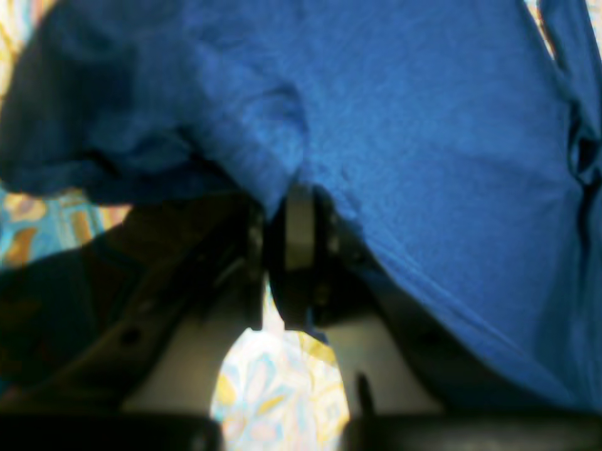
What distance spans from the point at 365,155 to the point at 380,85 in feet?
0.13

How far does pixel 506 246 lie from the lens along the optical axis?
0.836 ft

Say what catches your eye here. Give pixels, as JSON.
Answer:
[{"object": "cloth", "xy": [273, 184]}]

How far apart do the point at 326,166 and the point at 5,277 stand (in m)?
0.13

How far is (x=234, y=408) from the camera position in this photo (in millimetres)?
157

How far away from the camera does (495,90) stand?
0.24 m

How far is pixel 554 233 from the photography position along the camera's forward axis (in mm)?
293

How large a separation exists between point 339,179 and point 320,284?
0.08 metres

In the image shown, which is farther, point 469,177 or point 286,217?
point 469,177

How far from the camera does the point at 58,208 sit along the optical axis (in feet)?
0.38

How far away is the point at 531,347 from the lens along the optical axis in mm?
279

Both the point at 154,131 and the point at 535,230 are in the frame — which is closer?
the point at 154,131

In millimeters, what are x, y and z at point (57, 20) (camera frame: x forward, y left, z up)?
(107, 79, 67)

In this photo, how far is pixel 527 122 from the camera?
0.860 ft

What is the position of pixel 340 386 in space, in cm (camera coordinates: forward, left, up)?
(19.2, -2.2, -9.1)

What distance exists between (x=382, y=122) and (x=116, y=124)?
0.420 feet

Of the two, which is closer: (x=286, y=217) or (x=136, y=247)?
(x=286, y=217)

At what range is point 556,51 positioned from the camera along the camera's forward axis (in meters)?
0.28
